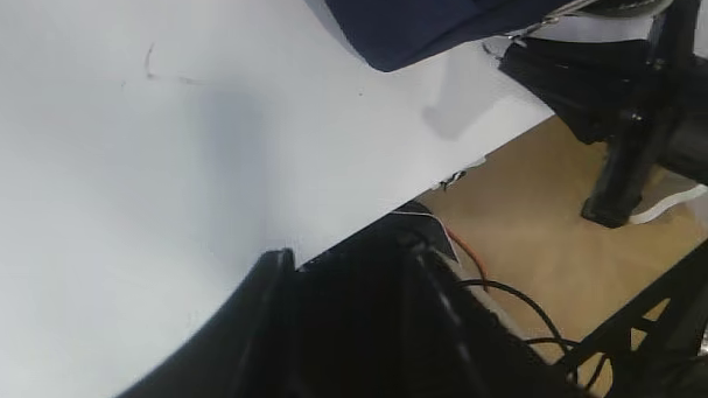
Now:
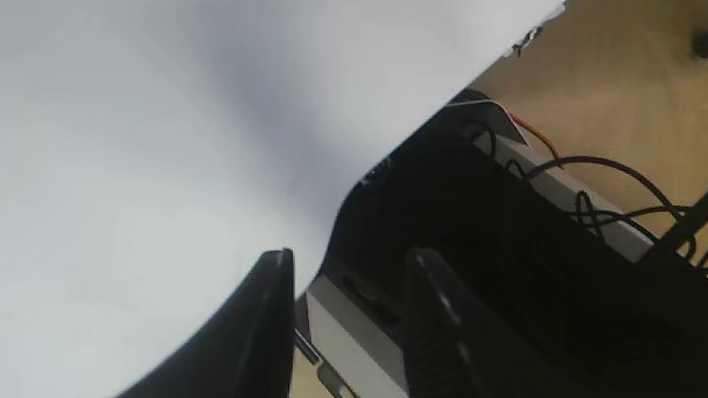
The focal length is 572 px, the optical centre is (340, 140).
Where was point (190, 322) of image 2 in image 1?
[134, 370]
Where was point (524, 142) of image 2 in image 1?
[454, 258]
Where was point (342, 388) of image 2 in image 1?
out of view
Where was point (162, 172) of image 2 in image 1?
[141, 237]
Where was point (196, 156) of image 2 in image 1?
[172, 229]
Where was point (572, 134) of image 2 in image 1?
[500, 259]
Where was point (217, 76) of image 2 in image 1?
[203, 167]
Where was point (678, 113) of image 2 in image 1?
[597, 256]
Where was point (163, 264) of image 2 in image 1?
[124, 315]
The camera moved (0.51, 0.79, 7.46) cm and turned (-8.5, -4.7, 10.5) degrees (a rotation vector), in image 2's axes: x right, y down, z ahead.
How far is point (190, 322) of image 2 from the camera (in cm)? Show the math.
In image 1: (134, 370)
Lens distortion: small
Corrected for the turn = (134, 370) rotated by (8.5, 4.7, -10.5) degrees = (228, 299)
Shift in x = 228 − 190 = 38 px
Pixels from centre = 228 − 340 = -112 px
Depth = (focal length × move right − pixels from centre × move ahead) ÷ shift = (572 × 0.51 − (-112) × 7.46) ÷ 38 = (291.72 − (-835.52)) ÷ 38 = 1127.24 ÷ 38 = 29.7 cm
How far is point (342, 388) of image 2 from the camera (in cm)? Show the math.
In image 1: out of view, so can't triangulate
Depth ≈ 107.8 cm
